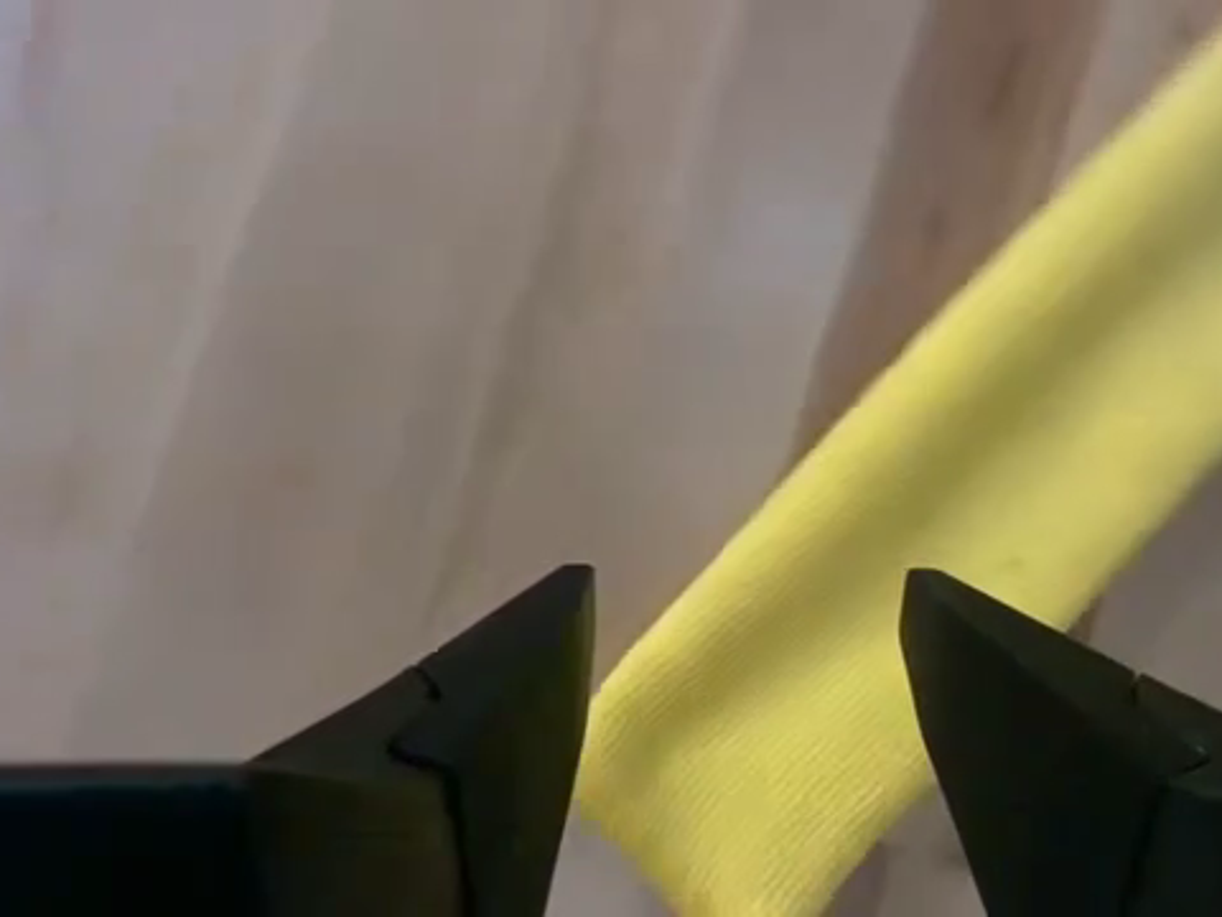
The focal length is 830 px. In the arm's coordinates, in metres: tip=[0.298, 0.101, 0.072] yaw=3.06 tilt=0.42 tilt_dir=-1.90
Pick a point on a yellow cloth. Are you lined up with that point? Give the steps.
Yellow cloth: at (1182, 281)
Where the gripper would land: (691, 568)
Offset right in the image ≈ 0.120 m
Offset up in the image ≈ 0.069 m
Image right, in the arm's axes = (cos(yaw), sin(yaw)) = (cos(3.06), sin(3.06)) = (-0.997, 0.082)
Image up, in the arm's axes = (-sin(yaw), cos(yaw)) = (-0.082, -0.997)
Move = offset right × image right + offset up × image up = 0.120 × (-0.997, 0.082) + 0.069 × (-0.082, -0.997) = (-0.125, -0.059) m
Target = tip + move = (0.298, 0.101) + (-0.125, -0.059) = (0.173, 0.042) m
Length of the move = √((-0.125)² + (-0.059)²) = 0.138 m
Lined up (within 0.02 m)? 0.138 ≥ 0.02, so no
